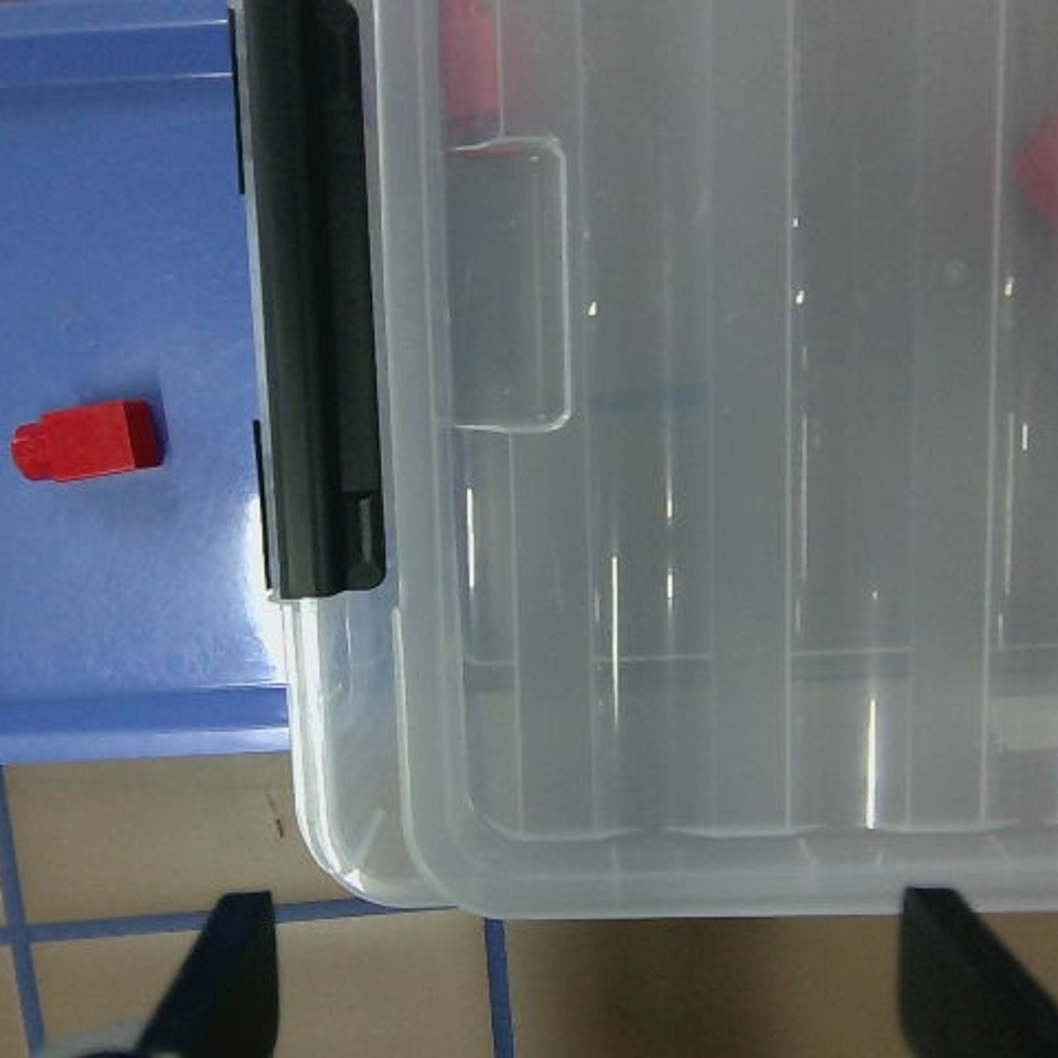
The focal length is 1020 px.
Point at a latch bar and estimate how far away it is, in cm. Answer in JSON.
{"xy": [318, 309], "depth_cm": 30.6}
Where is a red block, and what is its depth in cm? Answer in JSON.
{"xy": [87, 441], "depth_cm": 45.2}
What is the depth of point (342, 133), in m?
0.304
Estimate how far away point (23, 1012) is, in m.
0.517
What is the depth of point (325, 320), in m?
0.308
